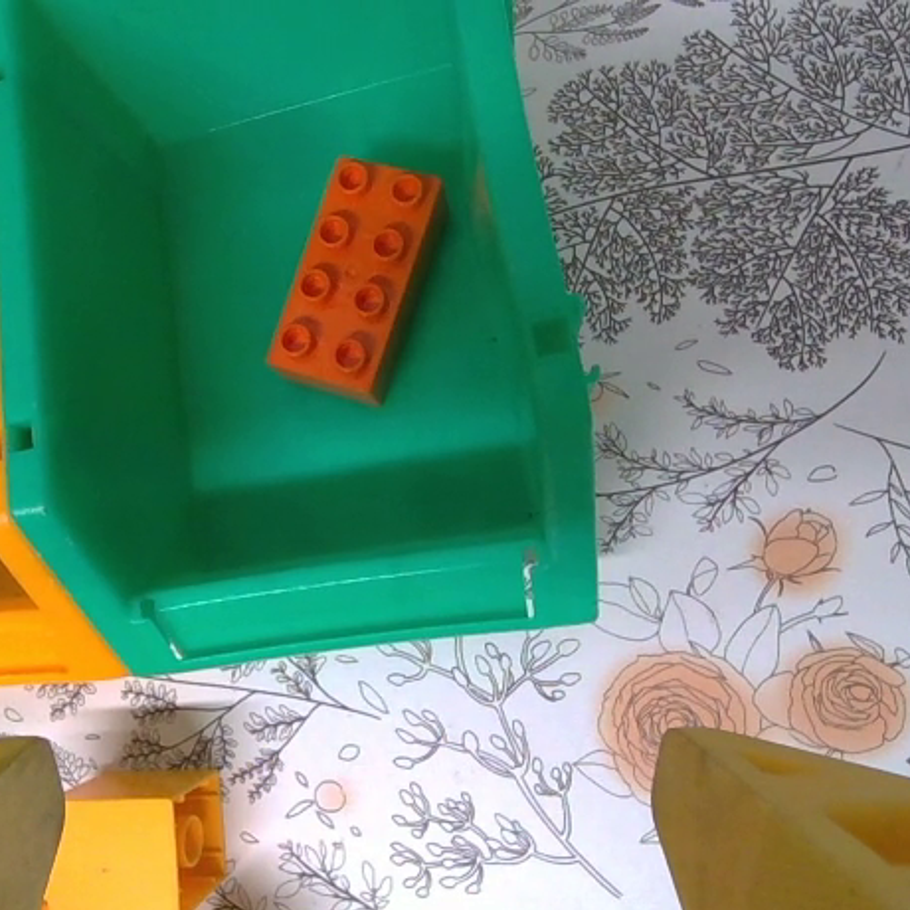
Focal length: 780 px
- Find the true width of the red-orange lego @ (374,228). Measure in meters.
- Something like 0.033 m.
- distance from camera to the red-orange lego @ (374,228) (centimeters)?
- Estimated at 21.5 cm.
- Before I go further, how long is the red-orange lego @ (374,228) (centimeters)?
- Around 6.5 cm, longest side.
